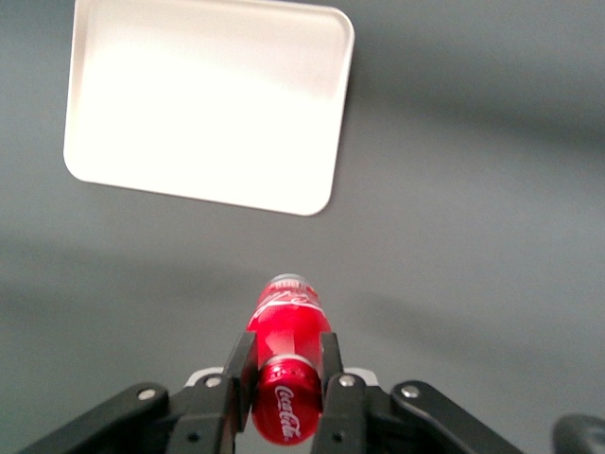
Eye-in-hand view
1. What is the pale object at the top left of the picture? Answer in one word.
Tray
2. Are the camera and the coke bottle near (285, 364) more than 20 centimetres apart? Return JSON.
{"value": false}
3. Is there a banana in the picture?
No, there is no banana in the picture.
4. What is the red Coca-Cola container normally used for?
Holding a soft drink
